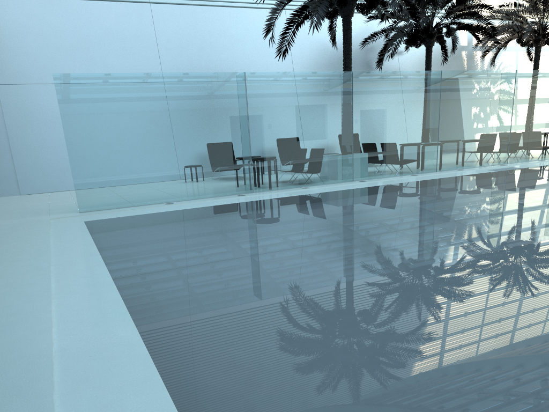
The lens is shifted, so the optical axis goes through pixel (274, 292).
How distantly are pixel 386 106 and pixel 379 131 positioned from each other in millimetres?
649

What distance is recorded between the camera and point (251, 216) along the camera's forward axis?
8195 millimetres

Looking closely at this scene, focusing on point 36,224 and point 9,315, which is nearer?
point 9,315

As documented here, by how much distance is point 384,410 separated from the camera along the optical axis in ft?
7.69

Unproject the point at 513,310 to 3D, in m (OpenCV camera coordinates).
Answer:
(1.77, 0.13, 3.46)

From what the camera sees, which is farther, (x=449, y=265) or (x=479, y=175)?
(x=479, y=175)

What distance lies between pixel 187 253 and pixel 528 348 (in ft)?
13.4

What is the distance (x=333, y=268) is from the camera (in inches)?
190

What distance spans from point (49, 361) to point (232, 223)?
16.3ft

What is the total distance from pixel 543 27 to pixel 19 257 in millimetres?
21563

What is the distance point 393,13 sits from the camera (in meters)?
17.3

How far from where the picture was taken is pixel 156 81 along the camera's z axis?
967 centimetres

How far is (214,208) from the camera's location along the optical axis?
9.41 meters

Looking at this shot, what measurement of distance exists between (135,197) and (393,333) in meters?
8.23

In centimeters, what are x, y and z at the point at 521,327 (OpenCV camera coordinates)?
(168, 23, 318)

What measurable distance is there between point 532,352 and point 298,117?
957 cm

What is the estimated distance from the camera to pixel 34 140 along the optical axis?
1442 cm

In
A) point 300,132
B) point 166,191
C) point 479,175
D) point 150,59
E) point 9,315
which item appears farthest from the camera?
point 150,59

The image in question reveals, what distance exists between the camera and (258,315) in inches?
145

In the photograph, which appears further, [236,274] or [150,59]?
[150,59]

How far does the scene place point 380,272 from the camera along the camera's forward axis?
4593mm

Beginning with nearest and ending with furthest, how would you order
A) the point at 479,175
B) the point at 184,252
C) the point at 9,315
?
the point at 9,315 < the point at 184,252 < the point at 479,175

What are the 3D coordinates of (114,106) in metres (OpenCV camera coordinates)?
(-3.24, -3.78, 9.47)
